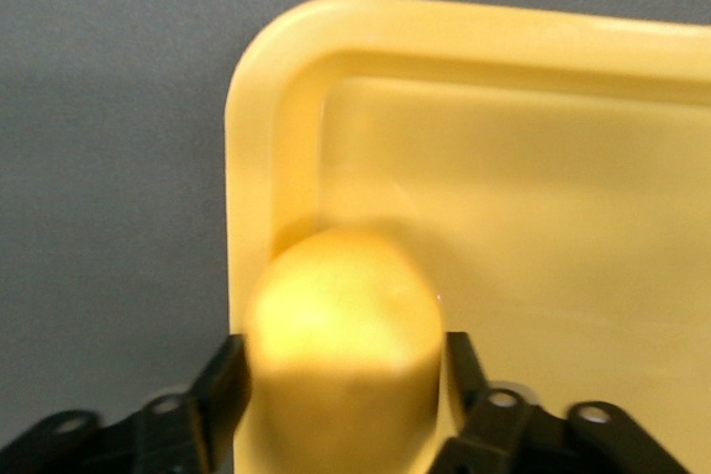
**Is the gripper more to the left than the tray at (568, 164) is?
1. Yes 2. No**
1.

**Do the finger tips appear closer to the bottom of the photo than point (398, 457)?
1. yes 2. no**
2.

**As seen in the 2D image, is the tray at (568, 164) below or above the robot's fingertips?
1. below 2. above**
2.

